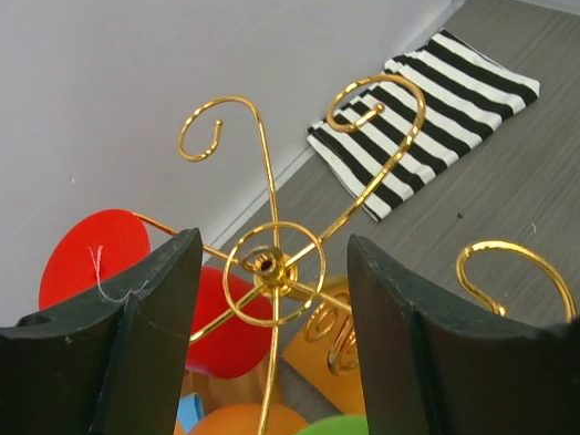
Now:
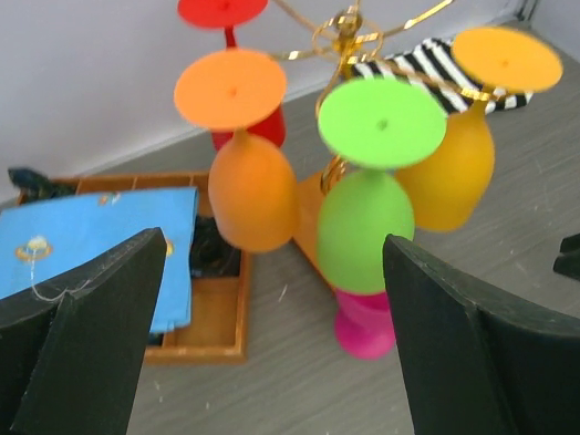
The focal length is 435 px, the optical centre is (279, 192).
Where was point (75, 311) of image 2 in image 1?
on the gripper
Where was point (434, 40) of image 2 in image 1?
[397, 59]
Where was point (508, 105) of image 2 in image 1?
[516, 109]
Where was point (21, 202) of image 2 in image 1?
out of view
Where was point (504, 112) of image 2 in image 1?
[514, 119]
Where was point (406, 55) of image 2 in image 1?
[373, 91]
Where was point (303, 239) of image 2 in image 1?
[343, 400]
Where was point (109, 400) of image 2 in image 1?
on the gripper
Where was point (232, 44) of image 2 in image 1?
hidden
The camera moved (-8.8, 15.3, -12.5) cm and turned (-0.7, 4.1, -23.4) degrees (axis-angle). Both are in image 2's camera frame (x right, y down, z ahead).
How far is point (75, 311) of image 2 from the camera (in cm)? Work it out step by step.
Match in image 1: it moves with the camera, so can't triangulate
Depth ~ 8.4 cm
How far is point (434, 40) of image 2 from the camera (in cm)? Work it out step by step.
Match in image 1: (397, 59)
Lens distortion: small
Without the rotation = (397, 59) rotated by (0.7, -4.1, 23.4) degrees = (408, 107)
Parallax in y = 107 - 40 = 67 px
Pixels from centre = 107 - 192 = -85 px
Depth = (focal length * move down - pixels from centre * move ahead) / parallax = (435 * 15.3 - (-85) * (-12.5)) / 67 = (6655.5 - 1062.5) / 67 = 5593 / 67 = 83.5 cm
